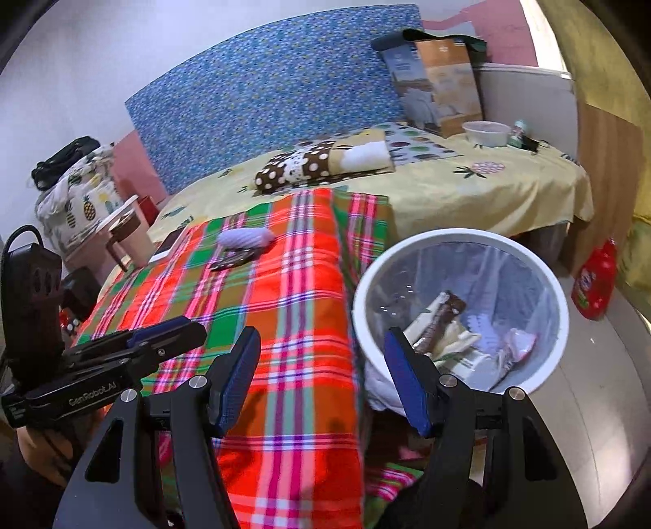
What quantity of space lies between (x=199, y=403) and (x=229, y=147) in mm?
1582

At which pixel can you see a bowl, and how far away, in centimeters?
[486, 132], 72.0 centimeters

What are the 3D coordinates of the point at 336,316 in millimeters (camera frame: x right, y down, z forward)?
(19, 49, 261)

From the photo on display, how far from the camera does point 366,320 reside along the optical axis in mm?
240

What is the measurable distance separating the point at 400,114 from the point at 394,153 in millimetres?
627

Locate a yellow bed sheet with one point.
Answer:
(467,187)

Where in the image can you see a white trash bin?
[541, 268]

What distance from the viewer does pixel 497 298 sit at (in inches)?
11.50

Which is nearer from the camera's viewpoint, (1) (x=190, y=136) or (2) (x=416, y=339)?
(2) (x=416, y=339)

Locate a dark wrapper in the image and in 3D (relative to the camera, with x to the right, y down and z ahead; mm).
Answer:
(234, 260), at (-136, -16, 384)

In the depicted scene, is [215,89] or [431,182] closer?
[431,182]

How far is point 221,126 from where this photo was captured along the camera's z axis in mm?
1244

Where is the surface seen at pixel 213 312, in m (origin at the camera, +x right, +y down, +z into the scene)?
(-0.141, 0.056, 0.310)

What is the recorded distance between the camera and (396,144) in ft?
3.22

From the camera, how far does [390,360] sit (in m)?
0.11

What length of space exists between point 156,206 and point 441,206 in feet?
5.60

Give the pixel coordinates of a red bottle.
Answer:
[594, 280]

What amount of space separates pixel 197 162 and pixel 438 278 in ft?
5.16

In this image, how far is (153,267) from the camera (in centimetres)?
47.9

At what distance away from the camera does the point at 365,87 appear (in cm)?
114.1

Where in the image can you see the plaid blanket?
(284, 309)

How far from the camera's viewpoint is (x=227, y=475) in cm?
14.2

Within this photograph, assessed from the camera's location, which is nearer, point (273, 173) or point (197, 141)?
point (273, 173)
